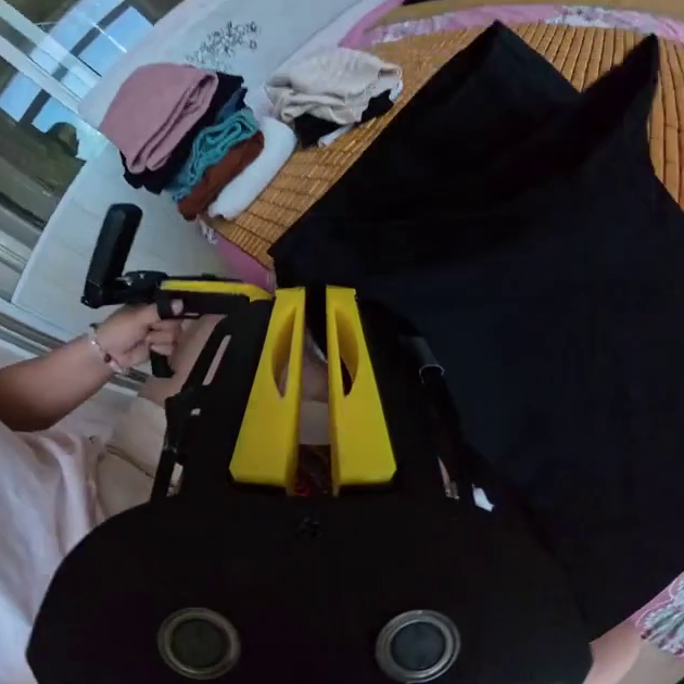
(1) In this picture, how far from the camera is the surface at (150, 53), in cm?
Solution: I'd say 55.1 cm.
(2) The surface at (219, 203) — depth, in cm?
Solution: The depth is 64.0 cm.
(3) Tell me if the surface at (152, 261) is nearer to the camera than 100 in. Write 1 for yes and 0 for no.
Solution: 1
